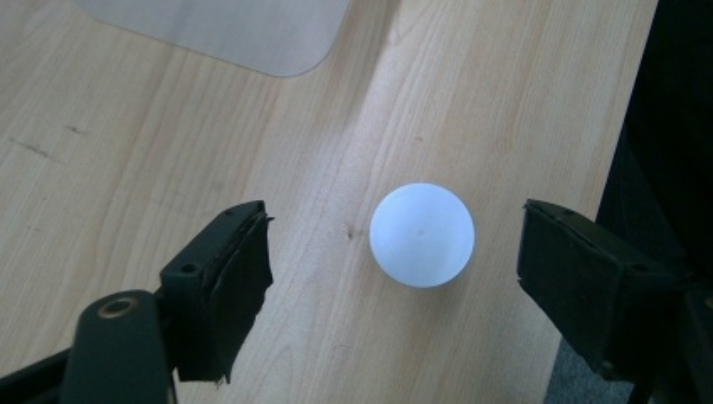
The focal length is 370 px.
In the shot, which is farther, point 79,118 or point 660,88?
point 660,88

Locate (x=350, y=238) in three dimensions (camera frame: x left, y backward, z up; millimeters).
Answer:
(3, -196, -19)

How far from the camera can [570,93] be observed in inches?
7.65

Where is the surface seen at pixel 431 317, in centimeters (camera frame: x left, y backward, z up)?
(-3.8, -18.7, -5.9)

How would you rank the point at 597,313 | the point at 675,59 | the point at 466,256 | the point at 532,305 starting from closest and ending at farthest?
the point at 597,313, the point at 466,256, the point at 532,305, the point at 675,59

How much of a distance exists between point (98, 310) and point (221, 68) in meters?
0.19

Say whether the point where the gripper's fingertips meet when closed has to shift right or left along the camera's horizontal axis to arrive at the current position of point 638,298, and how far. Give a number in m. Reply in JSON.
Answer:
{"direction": "right", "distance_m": 0.043}

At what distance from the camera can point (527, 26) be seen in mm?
201

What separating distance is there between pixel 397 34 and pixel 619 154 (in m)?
0.20

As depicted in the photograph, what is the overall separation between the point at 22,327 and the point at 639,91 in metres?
0.43

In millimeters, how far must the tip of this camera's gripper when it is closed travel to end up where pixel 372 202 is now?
84

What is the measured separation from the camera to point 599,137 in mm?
190

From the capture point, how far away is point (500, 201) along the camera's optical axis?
7.51 inches

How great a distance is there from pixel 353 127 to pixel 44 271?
199mm

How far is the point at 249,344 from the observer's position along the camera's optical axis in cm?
19.4

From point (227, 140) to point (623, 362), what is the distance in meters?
0.20

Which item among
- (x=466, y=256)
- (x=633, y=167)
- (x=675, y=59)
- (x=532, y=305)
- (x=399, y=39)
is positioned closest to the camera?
(x=466, y=256)

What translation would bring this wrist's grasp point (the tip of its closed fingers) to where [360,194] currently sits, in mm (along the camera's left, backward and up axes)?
(7, -85, 12)

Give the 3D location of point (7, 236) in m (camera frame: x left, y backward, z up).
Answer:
(0.208, -0.216, -0.020)

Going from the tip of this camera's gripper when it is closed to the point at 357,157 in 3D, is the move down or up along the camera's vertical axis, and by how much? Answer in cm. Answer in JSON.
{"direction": "up", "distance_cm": 3.2}

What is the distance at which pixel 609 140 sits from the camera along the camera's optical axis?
0.19m

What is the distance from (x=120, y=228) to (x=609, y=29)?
29.5 cm

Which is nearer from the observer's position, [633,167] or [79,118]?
[79,118]

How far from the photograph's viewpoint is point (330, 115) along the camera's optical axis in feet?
0.68

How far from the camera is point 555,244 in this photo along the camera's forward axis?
0.09 m

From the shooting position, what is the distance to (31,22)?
0.767ft

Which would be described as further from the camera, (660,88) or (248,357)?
(660,88)
